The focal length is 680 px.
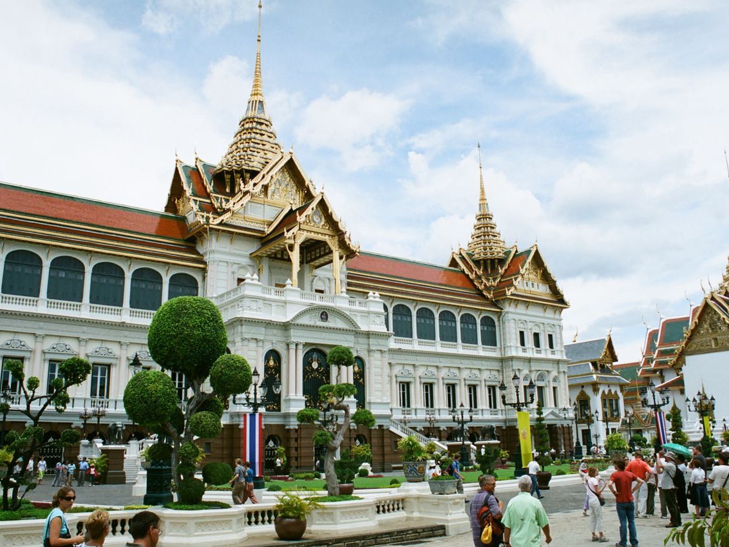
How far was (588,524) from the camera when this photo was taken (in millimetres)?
15653

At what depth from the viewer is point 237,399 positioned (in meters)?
30.4

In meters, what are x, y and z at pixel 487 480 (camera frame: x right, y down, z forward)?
(1.59, 2.66, 8.74)

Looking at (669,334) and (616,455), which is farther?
(669,334)

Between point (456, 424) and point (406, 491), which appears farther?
point (456, 424)

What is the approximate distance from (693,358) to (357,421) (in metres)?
45.3

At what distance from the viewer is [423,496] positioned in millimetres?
16135

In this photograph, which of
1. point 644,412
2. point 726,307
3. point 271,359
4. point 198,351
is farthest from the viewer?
point 644,412

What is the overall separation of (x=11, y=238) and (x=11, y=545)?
23044 millimetres

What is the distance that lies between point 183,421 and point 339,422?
56.2 ft

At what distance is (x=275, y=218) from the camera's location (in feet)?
125

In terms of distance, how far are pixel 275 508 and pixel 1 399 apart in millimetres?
20367

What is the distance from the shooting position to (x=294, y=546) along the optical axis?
12536 millimetres

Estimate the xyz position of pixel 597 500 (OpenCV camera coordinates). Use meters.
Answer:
(4.46, 4.36, 13.01)

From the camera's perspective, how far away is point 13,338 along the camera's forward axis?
30356 millimetres

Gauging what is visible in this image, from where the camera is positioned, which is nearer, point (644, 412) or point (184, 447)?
point (184, 447)

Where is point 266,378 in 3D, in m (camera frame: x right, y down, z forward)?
(-4.41, 4.75, 30.74)

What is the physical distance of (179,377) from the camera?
112 feet

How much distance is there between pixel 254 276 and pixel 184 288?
4.94m

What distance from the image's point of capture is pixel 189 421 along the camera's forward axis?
1518 centimetres

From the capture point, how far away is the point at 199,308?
16578 mm

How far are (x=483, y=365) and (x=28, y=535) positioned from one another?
39.6 metres

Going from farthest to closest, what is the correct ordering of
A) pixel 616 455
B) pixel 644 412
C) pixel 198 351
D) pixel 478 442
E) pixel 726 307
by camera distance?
1. pixel 644 412
2. pixel 726 307
3. pixel 478 442
4. pixel 198 351
5. pixel 616 455
